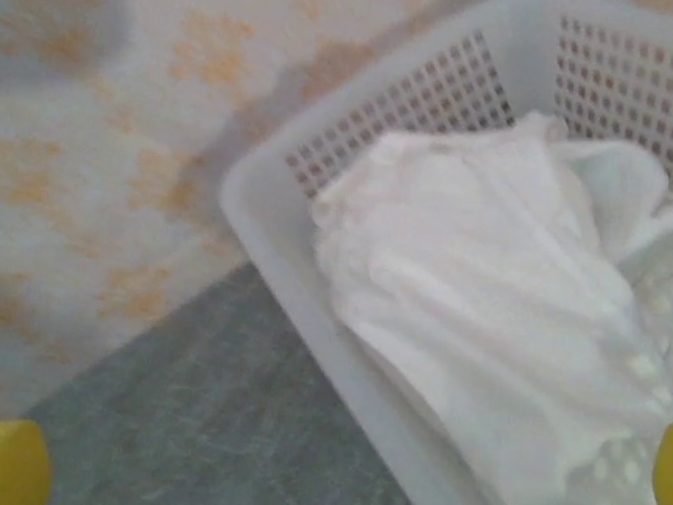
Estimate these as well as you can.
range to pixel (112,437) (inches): 17
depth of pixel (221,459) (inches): 15
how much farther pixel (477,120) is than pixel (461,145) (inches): 5
